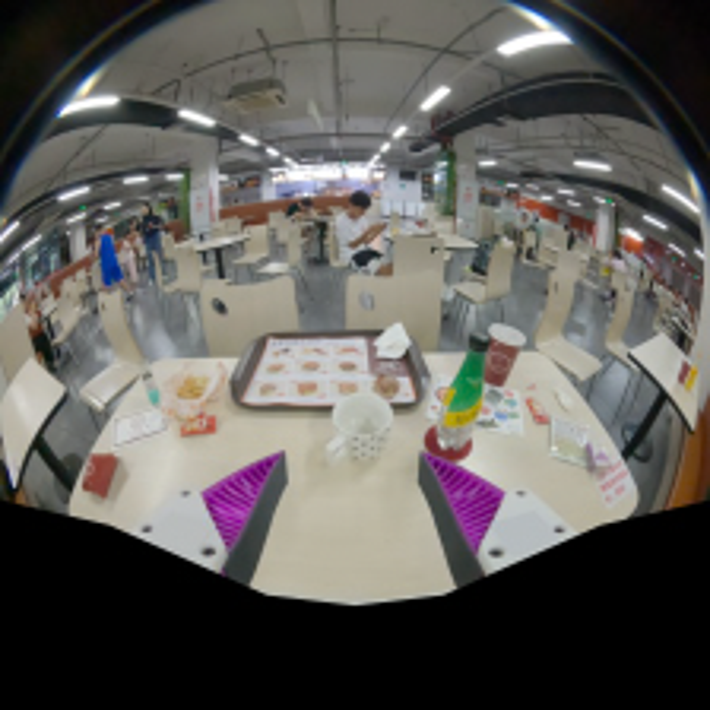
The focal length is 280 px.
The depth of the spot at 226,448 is 44.0 cm.
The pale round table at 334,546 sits 30.4 cm from the camera.
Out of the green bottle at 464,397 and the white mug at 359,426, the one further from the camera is the white mug.
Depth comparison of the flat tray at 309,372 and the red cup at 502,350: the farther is the flat tray.
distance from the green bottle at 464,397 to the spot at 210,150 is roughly 771.4 cm
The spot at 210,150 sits 469.0 cm from the camera.
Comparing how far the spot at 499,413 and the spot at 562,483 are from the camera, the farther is the spot at 499,413.
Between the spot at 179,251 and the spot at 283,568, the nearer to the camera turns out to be the spot at 283,568.
